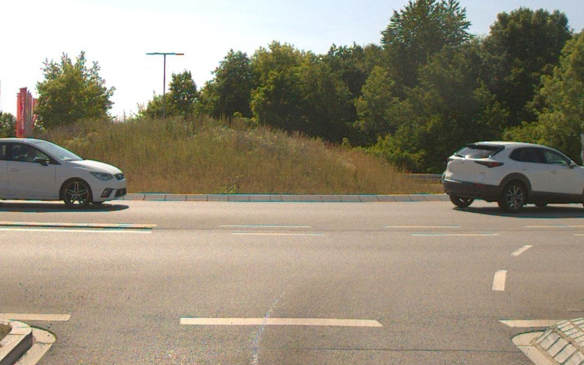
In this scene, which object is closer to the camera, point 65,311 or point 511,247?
point 65,311

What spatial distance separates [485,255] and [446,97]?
159 ft

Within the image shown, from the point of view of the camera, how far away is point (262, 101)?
7231 centimetres

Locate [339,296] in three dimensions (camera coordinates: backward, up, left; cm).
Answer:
(-810, -100, -43)

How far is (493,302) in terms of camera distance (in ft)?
26.7

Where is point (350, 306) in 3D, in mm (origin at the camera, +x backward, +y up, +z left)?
(-7715, -1032, -508)

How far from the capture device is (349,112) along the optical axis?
2892 inches

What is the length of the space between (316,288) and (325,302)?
0.74 metres

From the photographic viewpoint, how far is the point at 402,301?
805 cm

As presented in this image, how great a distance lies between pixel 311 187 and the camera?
26259mm

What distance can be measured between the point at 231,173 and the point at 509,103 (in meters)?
46.4

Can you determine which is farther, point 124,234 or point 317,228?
point 317,228

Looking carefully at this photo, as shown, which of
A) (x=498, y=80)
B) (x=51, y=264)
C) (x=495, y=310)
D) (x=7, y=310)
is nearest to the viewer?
(x=7, y=310)

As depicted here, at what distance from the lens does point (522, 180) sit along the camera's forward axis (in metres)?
19.9

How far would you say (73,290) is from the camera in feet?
26.5

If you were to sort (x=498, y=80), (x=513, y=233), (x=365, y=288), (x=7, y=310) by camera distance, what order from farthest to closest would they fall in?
(x=498, y=80), (x=513, y=233), (x=365, y=288), (x=7, y=310)

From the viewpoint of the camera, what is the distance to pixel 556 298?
27.8 ft

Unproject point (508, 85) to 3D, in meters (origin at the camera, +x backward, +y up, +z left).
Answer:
(-68.84, 7.24, -16.89)

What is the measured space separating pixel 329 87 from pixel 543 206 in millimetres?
52795

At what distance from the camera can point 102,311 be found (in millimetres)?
7097

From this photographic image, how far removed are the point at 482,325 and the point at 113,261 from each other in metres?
4.69

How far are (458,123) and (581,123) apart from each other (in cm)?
965

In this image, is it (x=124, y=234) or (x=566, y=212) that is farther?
(x=566, y=212)
